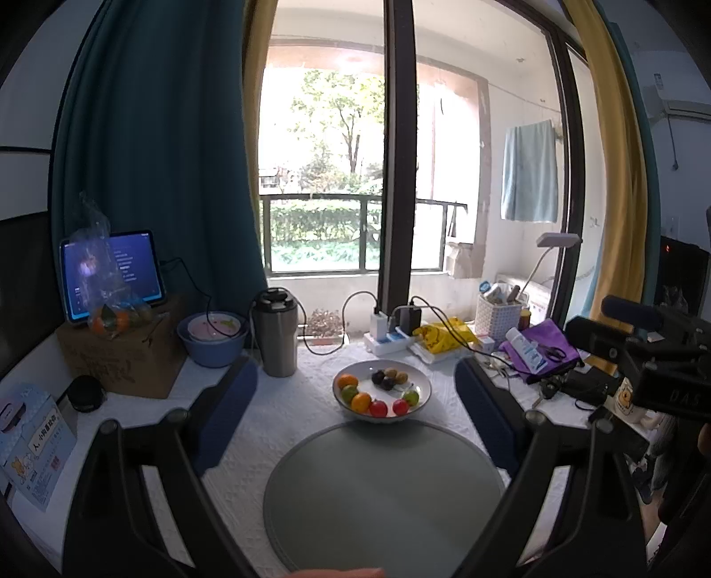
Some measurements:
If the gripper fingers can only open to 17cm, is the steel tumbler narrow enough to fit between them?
Yes
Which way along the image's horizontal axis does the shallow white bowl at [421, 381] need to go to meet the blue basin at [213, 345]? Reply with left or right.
Left
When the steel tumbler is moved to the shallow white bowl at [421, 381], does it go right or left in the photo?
Right
